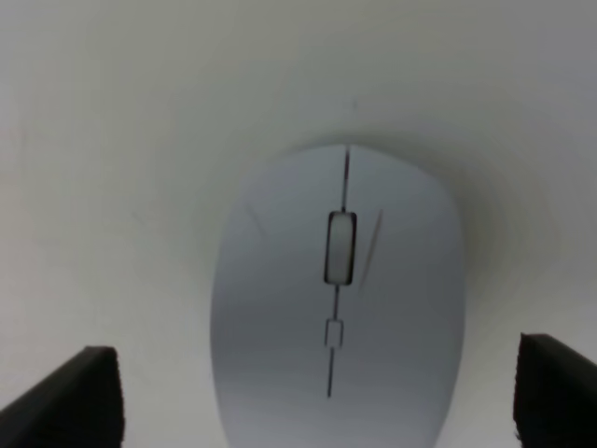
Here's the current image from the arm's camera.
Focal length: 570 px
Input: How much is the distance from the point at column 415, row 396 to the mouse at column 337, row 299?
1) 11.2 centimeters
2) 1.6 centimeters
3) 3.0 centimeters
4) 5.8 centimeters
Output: 3
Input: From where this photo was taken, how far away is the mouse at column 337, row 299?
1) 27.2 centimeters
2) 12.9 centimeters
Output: 2
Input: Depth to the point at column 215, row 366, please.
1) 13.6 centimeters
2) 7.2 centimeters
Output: 1
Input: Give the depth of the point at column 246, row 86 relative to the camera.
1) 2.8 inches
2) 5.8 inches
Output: 2
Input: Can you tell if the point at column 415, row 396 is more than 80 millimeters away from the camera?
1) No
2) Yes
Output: 2
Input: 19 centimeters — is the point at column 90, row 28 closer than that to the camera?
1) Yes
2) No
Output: 1
